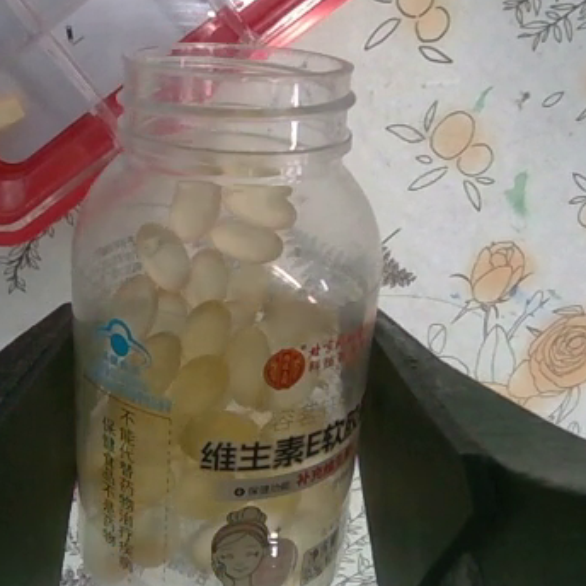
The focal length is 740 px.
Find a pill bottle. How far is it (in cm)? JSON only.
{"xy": [229, 249], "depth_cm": 9.6}
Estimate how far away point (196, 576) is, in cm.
11.0
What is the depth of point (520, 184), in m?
0.199
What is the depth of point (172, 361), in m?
0.101
